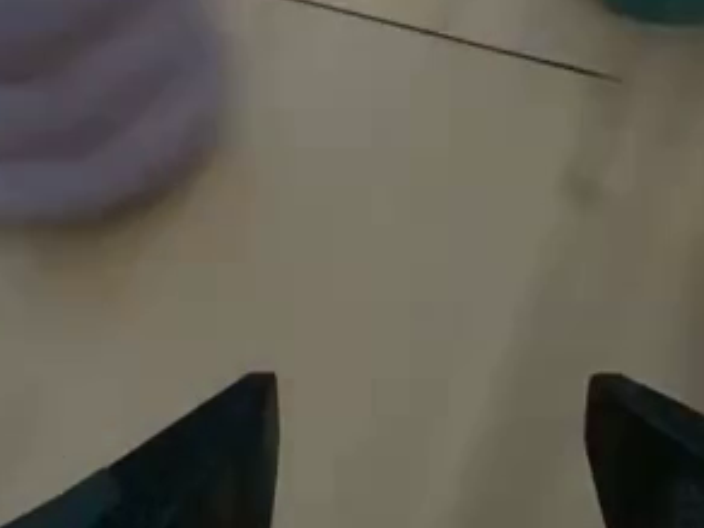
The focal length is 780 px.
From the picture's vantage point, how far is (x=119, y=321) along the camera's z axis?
0.615ft

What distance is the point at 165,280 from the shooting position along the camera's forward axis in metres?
0.193

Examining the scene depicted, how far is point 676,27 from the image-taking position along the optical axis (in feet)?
0.971

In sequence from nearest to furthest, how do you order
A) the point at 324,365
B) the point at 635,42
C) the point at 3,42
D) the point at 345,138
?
the point at 3,42, the point at 324,365, the point at 345,138, the point at 635,42

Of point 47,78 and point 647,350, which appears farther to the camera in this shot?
point 647,350

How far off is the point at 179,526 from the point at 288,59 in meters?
0.183

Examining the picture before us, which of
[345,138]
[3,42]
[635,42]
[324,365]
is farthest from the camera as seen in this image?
[635,42]

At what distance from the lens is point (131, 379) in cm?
18.0

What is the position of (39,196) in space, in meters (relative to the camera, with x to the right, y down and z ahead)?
(-0.076, -0.016, 0.193)

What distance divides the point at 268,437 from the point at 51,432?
99 mm

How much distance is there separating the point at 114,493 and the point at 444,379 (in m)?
0.115

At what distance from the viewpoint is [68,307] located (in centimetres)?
19.0

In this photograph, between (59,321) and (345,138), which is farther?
(345,138)

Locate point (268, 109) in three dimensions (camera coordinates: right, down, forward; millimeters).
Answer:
(-23, -43, 220)

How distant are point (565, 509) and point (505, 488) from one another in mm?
17

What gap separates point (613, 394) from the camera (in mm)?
97

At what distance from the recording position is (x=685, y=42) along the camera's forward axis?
0.291m

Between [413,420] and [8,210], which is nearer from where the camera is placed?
[413,420]

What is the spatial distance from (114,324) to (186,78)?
0.065 m

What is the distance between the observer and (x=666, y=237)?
0.247 meters

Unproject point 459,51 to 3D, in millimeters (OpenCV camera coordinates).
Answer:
(32, -62, 230)

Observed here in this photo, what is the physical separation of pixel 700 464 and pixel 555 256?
0.173 metres

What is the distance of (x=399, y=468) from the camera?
0.167 m
